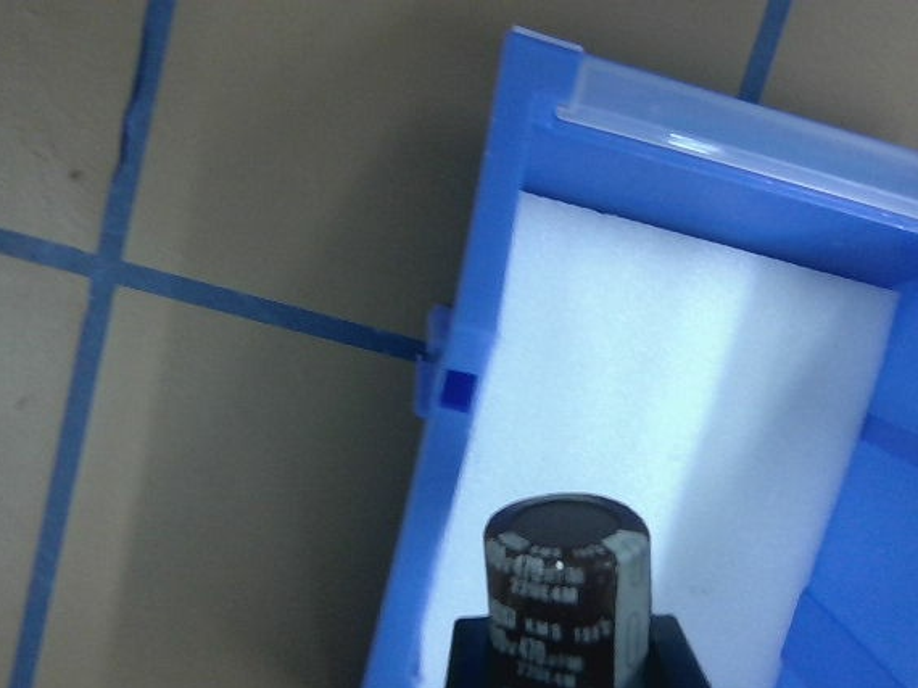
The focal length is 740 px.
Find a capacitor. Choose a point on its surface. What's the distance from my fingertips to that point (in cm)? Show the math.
Where the fingertips would meet: pixel (565, 661), depth ≈ 16.0 cm
Capacitor: pixel (564, 555), depth ≈ 12.9 cm
Forward = object depth - fingertip depth = 12.9 - 16.0 = -3.1 cm
Right of the fingertips ≈ -0.2 cm
Down from the fingertips ≈ -3.0 cm
Straight-line distance = √(forward² + right² + down²) = √((-3.1)² + (-0.2)² + (-3.0)²) = 4.3 cm
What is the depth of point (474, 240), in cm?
23.3
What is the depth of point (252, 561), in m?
0.341
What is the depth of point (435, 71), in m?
0.306
